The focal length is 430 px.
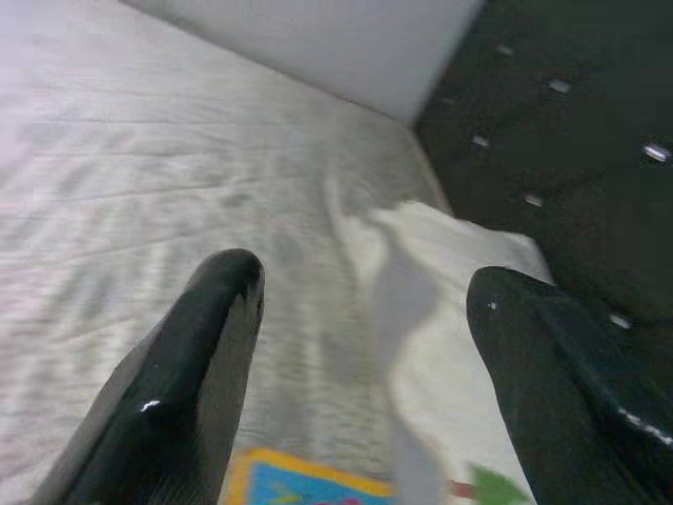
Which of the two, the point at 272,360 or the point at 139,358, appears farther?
the point at 272,360

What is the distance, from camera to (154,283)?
506 mm

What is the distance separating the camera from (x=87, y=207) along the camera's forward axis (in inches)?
21.61

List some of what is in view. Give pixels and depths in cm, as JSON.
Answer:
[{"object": "pillow", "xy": [452, 316], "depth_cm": 47.0}]

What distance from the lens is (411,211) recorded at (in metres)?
0.680

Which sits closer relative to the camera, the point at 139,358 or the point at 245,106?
the point at 139,358

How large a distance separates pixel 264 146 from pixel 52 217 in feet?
1.466

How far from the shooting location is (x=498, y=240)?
2.122ft

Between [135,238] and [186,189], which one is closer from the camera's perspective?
[135,238]

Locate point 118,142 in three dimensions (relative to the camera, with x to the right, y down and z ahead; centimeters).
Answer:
(-35.3, -17.3, 67.9)

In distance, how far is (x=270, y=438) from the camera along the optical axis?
1.421 ft

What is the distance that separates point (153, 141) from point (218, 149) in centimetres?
11.6

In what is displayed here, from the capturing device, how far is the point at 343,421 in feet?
1.598

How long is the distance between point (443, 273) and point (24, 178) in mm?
543

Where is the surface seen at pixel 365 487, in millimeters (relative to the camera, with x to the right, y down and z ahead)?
(27, 243, 433)

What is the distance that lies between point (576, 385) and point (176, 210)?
2.044 feet

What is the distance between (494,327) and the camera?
0.090 m

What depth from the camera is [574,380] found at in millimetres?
63
